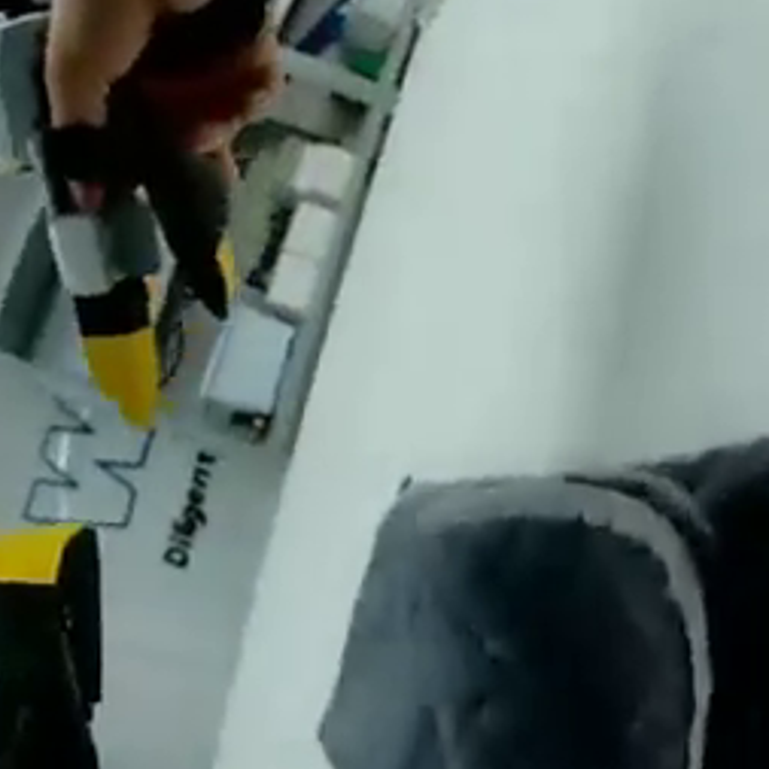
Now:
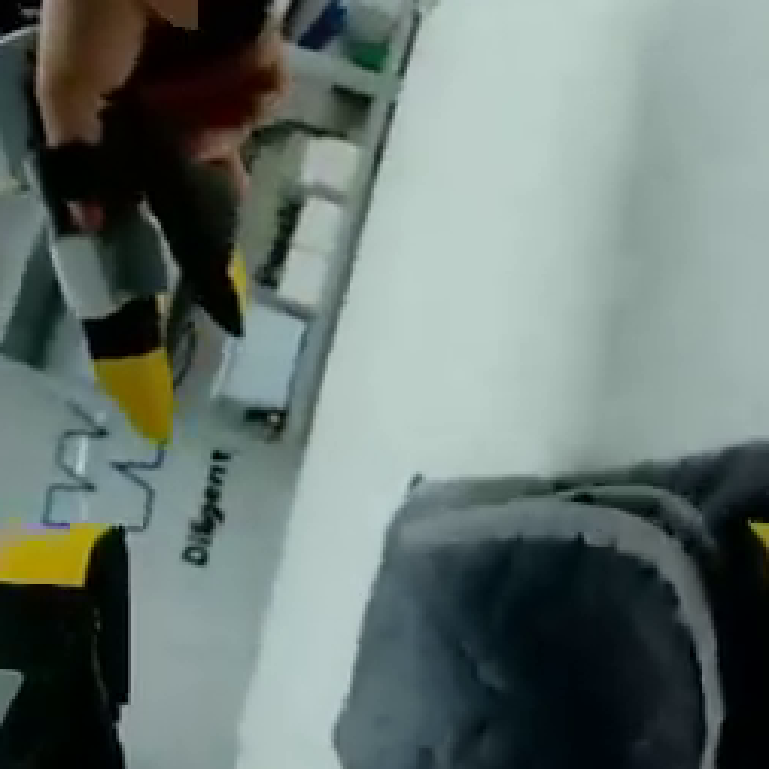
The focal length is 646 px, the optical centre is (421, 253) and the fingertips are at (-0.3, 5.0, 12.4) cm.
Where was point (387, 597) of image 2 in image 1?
[376, 597]
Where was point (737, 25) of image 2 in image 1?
[731, 52]
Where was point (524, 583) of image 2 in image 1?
[527, 563]
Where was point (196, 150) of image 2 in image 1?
[194, 143]
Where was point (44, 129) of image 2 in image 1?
[49, 110]
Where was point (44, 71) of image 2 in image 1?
[53, 53]
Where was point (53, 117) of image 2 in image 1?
[59, 99]
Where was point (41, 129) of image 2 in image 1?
[46, 110]
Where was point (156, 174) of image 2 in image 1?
[155, 164]
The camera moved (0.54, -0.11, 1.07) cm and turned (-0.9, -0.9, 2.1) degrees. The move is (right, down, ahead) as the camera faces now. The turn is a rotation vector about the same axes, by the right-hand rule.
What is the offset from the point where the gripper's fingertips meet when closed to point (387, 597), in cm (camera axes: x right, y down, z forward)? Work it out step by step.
Match in image 1: (376, 597)
Lens distortion: noticeable, but triangulation still works here
With the camera's turn undone = (376, 597) rotated by (0.9, 0.9, -2.1) degrees = (399, 585)
Shift in x = 399 − 387 = 12 px
Pixels from centre = 399 − 421 = -22 px
Depth = (focal length × move right − pixels from centre × move ahead) ÷ shift = (646 × 0.54 − (-22) × 1.07) ÷ 12 = (348.84 − (-23.54)) ÷ 12 = 372.38 ÷ 12 = 31.0 cm
Right of the camera ≈ -1.8 cm
Down from the camera ≈ 18.4 cm
Offset = (right, down, depth) − fingertips = (-1.8, 18.4, 31.0) − (-0.3, 5.0, 12.4) = (-1.5, 13.4, 18.6) cm
Is that point where the fingertips would close? no
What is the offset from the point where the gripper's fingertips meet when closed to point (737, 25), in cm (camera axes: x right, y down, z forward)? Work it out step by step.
Match in image 1: (731, 52)
Lens distortion: too large to triangulate
Estimated depth ≈ 21.4 cm
Right of the camera ≈ 12.0 cm
Down from the camera ≈ -8.7 cm
Offset = (right, down, depth) − fingertips = (12.0, -8.7, 21.4) − (-0.3, 5.0, 12.4) = (12.3, -13.7, 9.0) cm
Is that point where the fingertips would close? no
